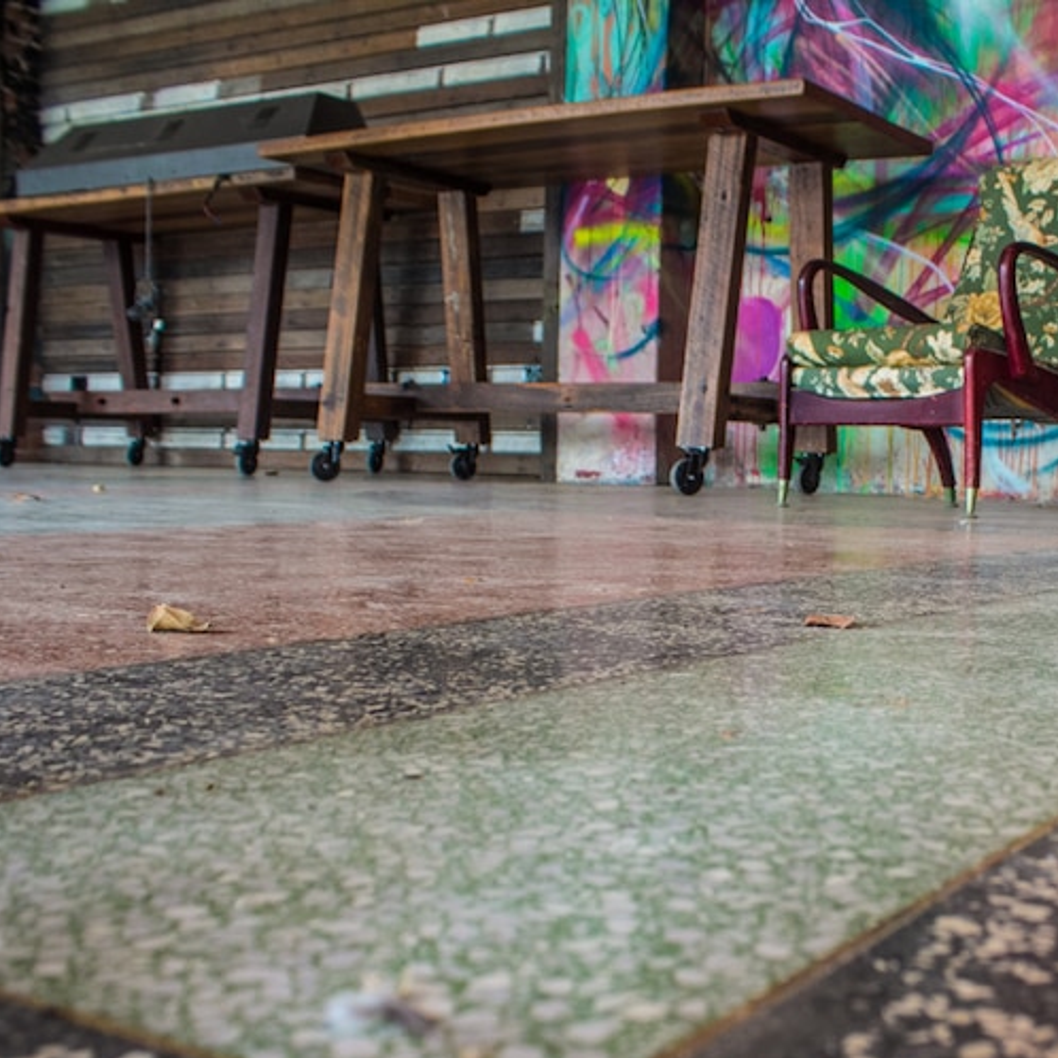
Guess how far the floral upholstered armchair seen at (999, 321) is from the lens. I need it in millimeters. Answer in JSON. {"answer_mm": 3957}
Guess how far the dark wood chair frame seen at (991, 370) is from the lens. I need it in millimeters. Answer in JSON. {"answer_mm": 3520}
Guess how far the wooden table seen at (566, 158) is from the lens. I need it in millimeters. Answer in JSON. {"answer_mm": 4656}
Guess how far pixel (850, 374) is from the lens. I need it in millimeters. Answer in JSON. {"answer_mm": 3702}
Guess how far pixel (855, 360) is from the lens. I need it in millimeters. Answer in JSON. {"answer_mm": 3689}
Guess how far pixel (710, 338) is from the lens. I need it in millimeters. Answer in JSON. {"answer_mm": 4019}
